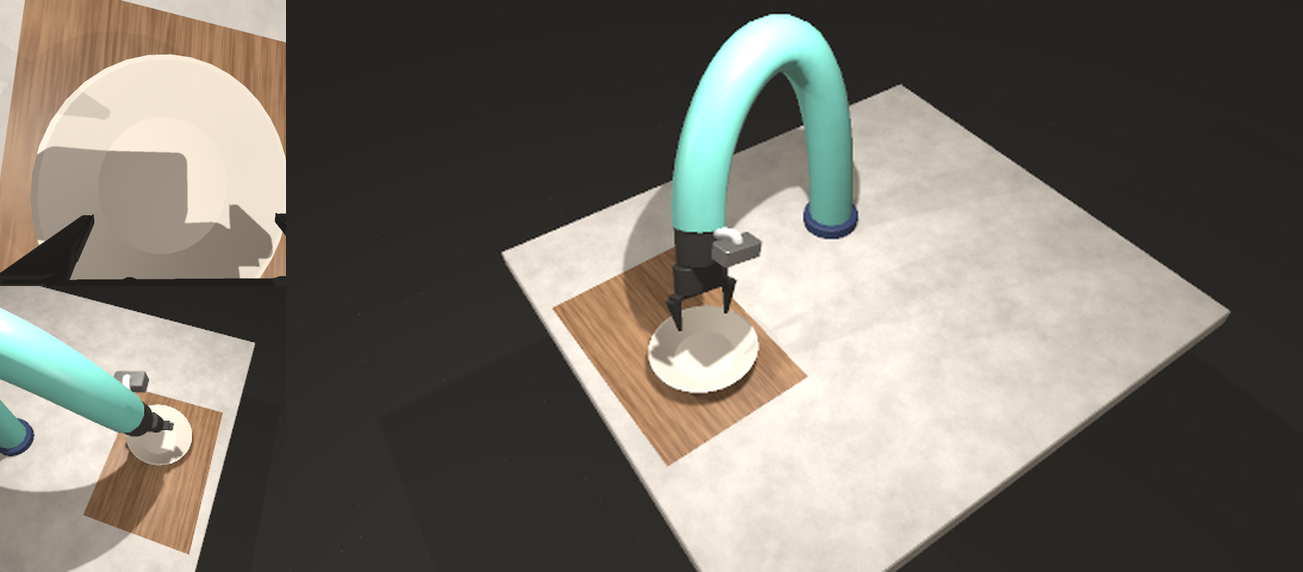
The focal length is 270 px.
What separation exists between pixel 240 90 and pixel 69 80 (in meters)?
0.104

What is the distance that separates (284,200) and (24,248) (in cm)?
15.6

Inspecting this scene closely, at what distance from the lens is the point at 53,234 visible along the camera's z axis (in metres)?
0.137

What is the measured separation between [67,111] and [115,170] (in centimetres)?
4.5

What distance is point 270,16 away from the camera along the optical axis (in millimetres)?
205

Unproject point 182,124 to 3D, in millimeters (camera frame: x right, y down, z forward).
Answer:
(26, -12, 176)

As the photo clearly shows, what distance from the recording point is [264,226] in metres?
0.169

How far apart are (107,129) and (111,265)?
2.97 inches

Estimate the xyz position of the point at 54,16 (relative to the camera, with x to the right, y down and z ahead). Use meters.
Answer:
(-0.052, -0.076, 0.165)

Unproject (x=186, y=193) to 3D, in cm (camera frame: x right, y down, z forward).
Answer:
(2.8, 3.2, 17.3)

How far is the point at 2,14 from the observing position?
0.158 meters

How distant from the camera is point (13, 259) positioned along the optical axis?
0.494ft

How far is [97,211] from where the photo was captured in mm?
158

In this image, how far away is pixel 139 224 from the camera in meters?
0.164

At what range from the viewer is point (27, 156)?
15.6 centimetres

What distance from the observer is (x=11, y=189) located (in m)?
0.153

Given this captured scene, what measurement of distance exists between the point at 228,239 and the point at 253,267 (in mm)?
21
